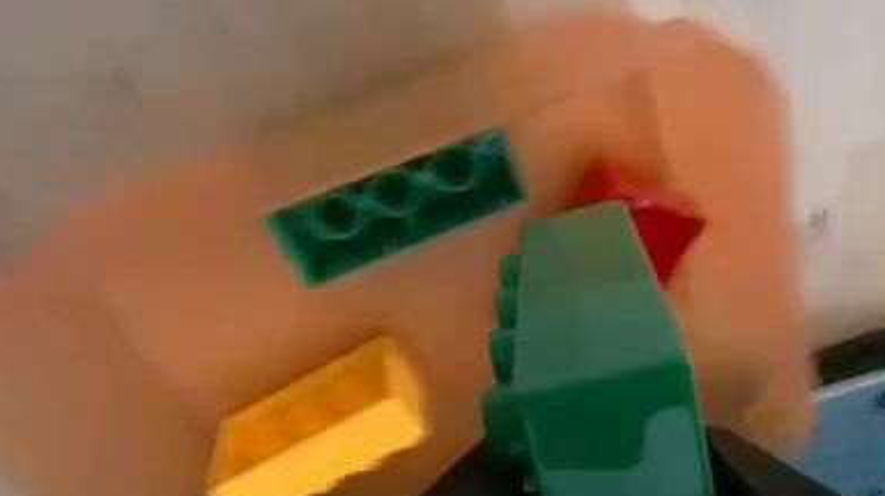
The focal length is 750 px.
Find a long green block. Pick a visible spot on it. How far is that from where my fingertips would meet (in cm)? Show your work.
Where the fingertips would meet: pixel (619, 466), depth ≈ 10.9 cm
Long green block: pixel (394, 205), depth ≈ 18.8 cm
Ahead = object depth - fingertip depth = 18.8 - 10.9 = 7.9 cm
Right of the fingertips ≈ -4.9 cm
Down from the fingertips ≈ -5.2 cm
Straight-line distance = √(ahead² + right² + down²) = √(7.9² + (-4.9)² + (-5.2)²) = 10.7 cm
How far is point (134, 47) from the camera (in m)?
0.18
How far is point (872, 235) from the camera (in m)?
0.26
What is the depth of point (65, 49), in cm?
17.5
